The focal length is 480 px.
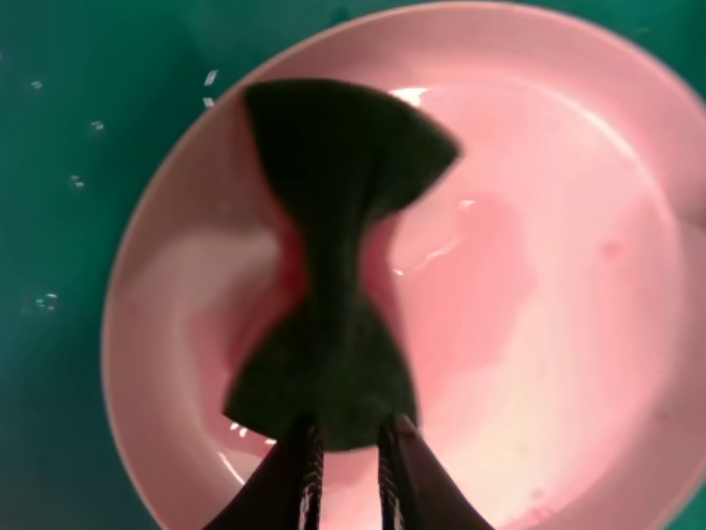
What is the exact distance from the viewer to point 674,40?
0.452 feet

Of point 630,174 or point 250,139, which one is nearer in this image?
point 250,139

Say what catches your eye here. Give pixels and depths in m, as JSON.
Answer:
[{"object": "plate", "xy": [571, 295], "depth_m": 0.152}, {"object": "sponge", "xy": [328, 251], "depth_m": 0.125}]

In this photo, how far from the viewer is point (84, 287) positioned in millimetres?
133

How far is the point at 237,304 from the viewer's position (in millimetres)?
133

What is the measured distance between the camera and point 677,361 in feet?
0.533

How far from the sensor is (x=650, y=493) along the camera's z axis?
16.4 cm

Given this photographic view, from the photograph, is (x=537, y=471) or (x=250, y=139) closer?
(x=250, y=139)

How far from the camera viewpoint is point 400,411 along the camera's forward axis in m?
0.141

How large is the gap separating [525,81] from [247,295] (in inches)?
3.75

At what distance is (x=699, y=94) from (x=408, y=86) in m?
0.092

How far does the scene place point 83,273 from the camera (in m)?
0.132

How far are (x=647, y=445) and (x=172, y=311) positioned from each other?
6.46 inches

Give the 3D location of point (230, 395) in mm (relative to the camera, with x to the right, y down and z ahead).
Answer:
(-35, 37, 136)

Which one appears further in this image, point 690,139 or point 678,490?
point 678,490

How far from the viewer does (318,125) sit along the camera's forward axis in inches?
4.66

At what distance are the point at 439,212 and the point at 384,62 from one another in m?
0.043

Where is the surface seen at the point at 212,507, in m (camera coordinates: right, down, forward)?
(-0.042, 0.073, 0.143)
